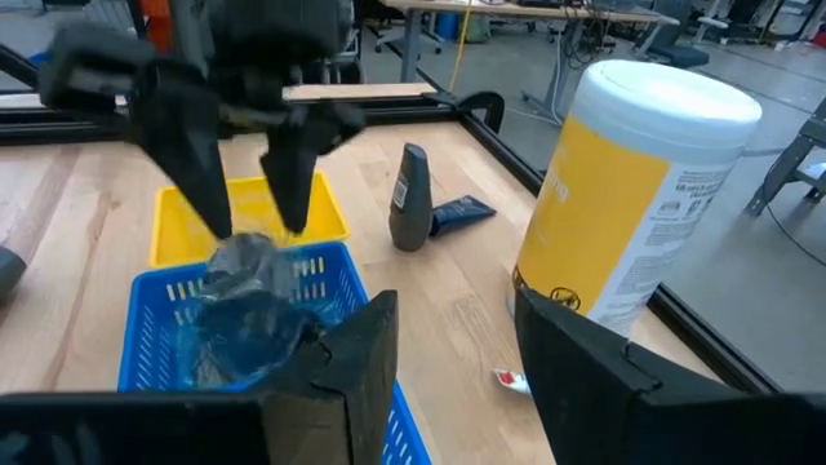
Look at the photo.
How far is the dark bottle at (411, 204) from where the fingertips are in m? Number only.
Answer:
0.289
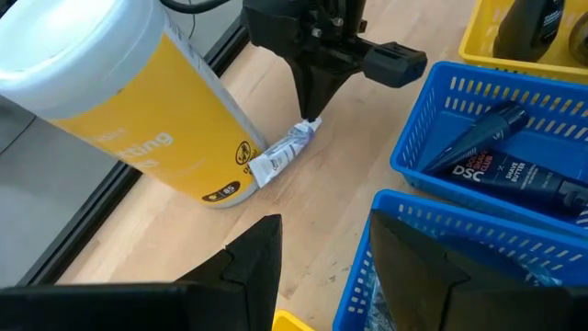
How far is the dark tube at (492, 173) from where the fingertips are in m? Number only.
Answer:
0.209
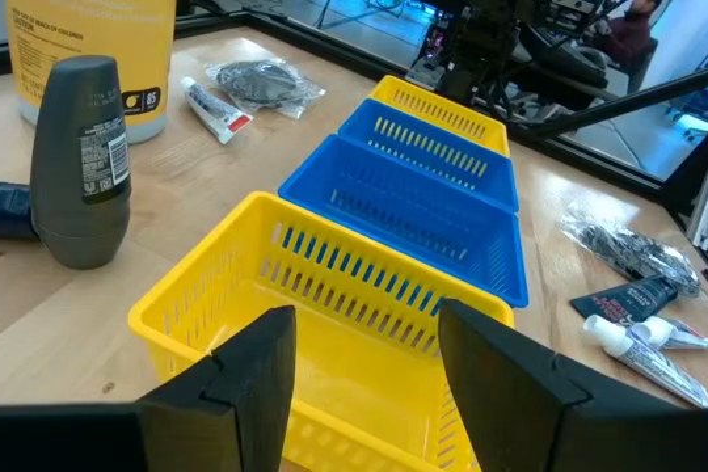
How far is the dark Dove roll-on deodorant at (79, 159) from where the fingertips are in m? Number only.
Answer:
0.149
